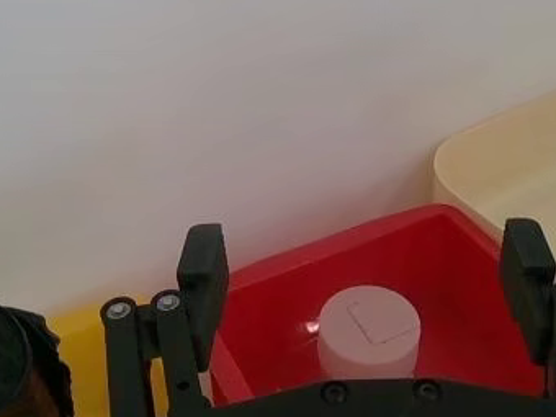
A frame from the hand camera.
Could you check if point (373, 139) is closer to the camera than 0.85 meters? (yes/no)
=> yes
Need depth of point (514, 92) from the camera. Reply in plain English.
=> The camera is 0.486 meters from point (514, 92).
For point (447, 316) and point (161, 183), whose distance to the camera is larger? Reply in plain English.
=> That would be point (447, 316).
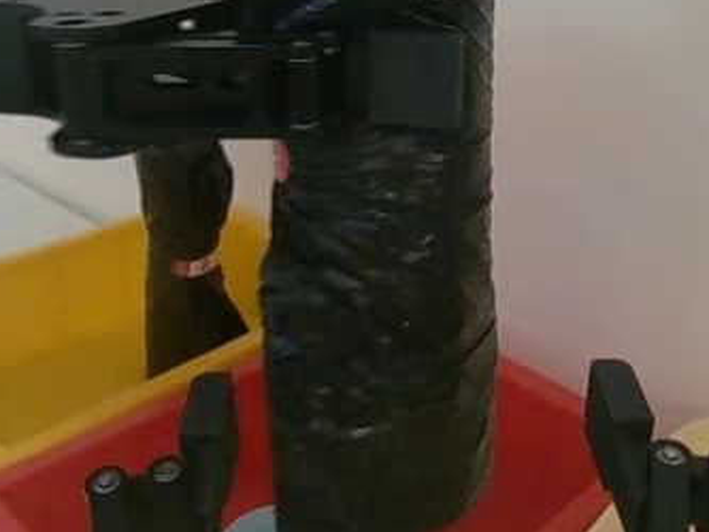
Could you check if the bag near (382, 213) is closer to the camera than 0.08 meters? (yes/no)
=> no
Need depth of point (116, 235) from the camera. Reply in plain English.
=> The camera is 0.551 meters from point (116, 235).
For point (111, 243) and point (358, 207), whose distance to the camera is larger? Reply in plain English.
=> That would be point (111, 243).
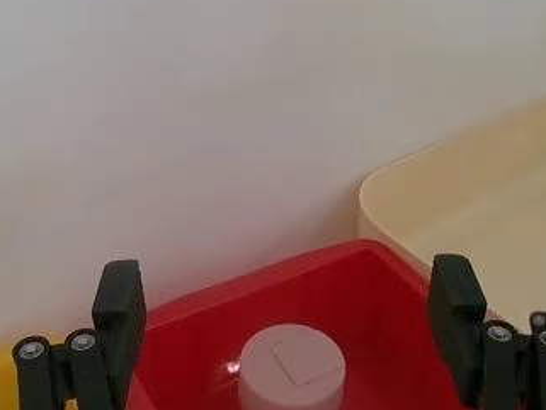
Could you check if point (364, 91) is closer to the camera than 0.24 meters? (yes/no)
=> no
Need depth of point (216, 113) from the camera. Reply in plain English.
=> The camera is 0.362 meters from point (216, 113).
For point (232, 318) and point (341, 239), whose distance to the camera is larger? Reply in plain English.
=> That would be point (341, 239).
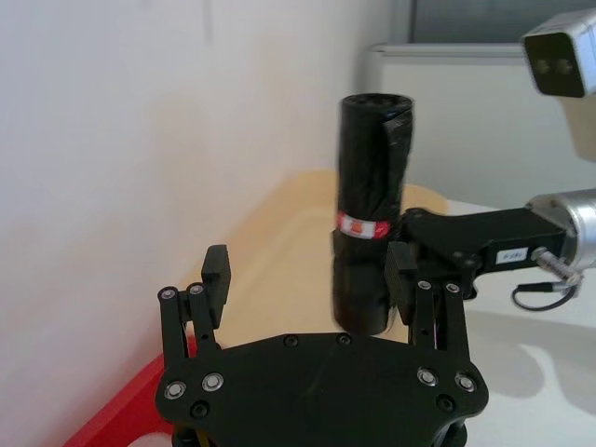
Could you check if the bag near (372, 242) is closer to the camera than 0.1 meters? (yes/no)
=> no
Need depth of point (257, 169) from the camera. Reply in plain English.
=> The camera is 0.534 meters from point (257, 169).
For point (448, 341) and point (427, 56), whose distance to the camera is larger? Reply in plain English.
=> That would be point (427, 56).
